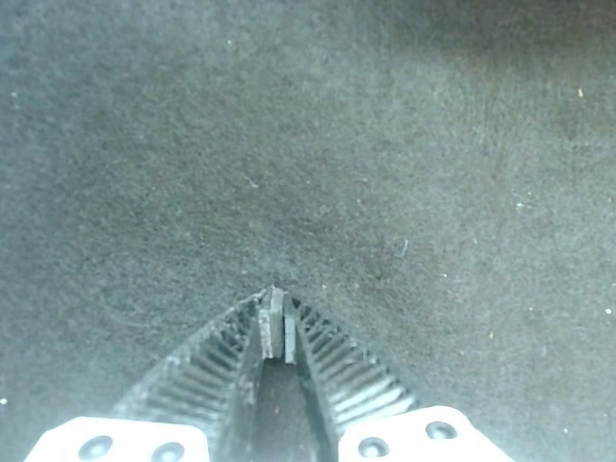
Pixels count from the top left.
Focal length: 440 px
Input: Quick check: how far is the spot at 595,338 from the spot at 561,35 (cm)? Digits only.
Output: 9.6
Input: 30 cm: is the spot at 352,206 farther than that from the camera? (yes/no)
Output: no
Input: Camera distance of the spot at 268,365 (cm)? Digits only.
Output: 13.3
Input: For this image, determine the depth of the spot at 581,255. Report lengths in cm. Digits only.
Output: 14.1
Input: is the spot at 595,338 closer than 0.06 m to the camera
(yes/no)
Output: no
